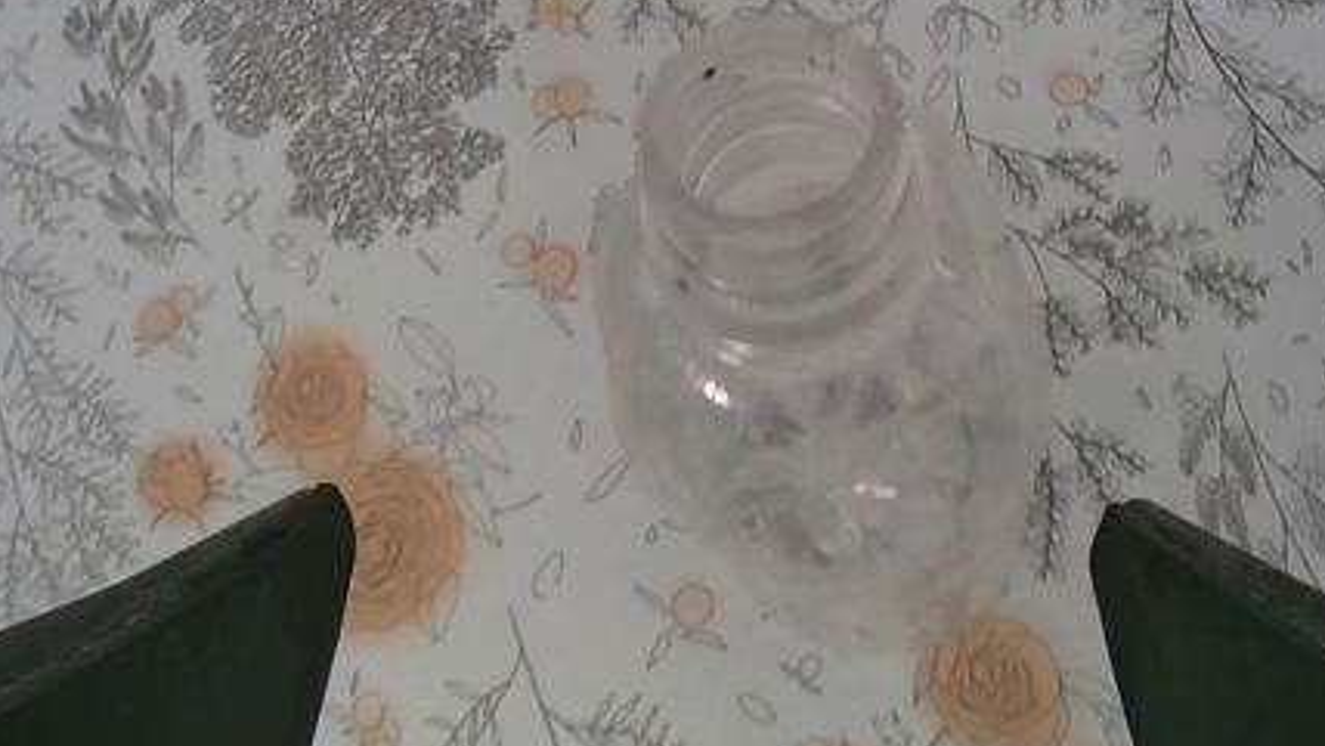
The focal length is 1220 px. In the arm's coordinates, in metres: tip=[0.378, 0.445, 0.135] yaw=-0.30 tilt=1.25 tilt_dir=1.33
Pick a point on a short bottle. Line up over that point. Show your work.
Short bottle: pixel (812, 298)
Going straight down, the gripper lands at: (820, 661)
Error right in the image: about 0.015 m
Error up in the image: about 0.015 m
Image right, in the arm's axes = (cos(yaw), sin(yaw)) = (cos(-0.30), sin(-0.30)) = (0.955, -0.296)
Image up, in the arm's axes = (-sin(yaw), cos(yaw)) = (0.296, 0.955)
Move = error right * image right + error up * image up = 0.015 * (0.955, -0.296) + 0.015 * (0.296, 0.955) = (0.019, 0.010) m
New position = tip + move = (0.378, 0.445) + (0.019, 0.010) = (0.397, 0.455) m
Length of the move = sqrt(0.019^2 + 0.010^2) = 0.021 m
Lined up before moving (within 0.02 m)? 0.021 >= 0.02, so no
